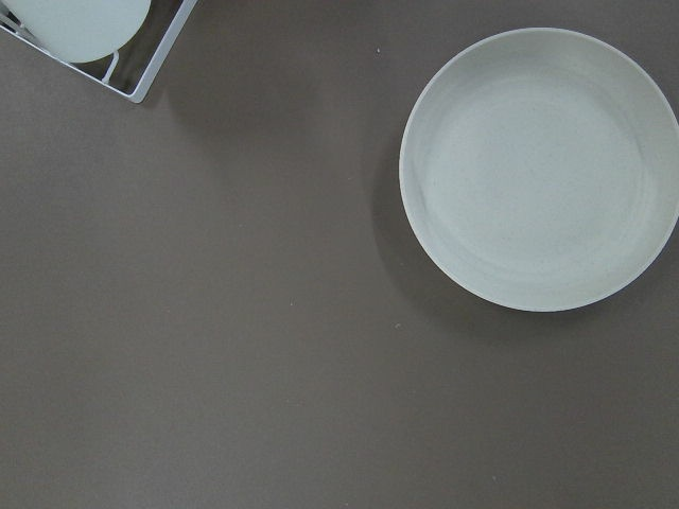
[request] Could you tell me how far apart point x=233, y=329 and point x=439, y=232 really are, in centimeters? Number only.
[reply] 17.1
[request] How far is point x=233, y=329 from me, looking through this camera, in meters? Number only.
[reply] 0.374
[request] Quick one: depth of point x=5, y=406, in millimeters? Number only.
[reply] 378
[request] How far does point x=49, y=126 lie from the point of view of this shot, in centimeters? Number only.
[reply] 38.6
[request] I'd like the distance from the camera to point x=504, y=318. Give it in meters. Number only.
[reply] 0.369
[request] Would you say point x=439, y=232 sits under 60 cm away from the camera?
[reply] Yes
